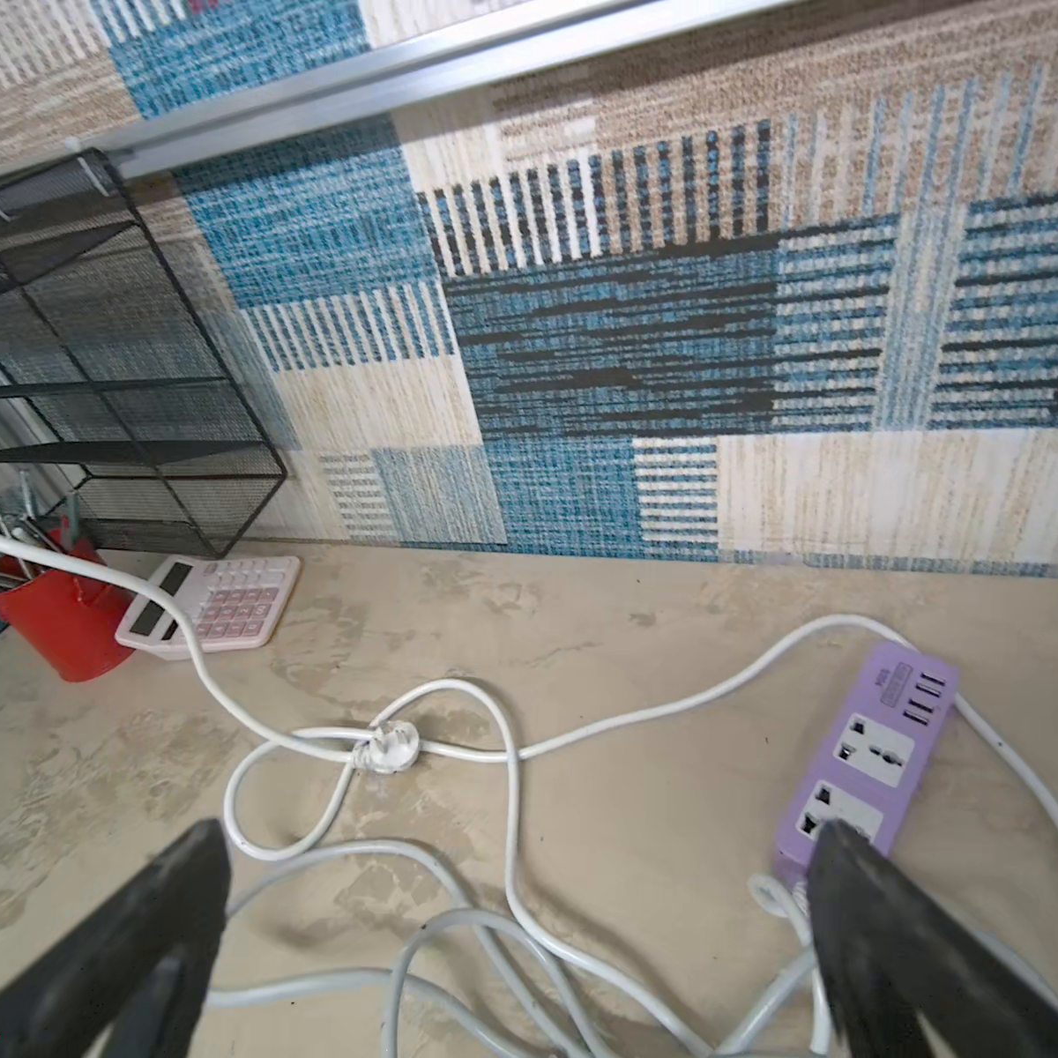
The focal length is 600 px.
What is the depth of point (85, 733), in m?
0.54
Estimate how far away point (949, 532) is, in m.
0.47
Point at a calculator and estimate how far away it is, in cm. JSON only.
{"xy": [234, 592], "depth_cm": 61.9}
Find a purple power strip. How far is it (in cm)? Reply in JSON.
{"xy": [875, 755], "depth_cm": 34.2}
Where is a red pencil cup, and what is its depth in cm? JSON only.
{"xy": [63, 611], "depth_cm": 55.9}
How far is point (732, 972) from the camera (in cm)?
30.8
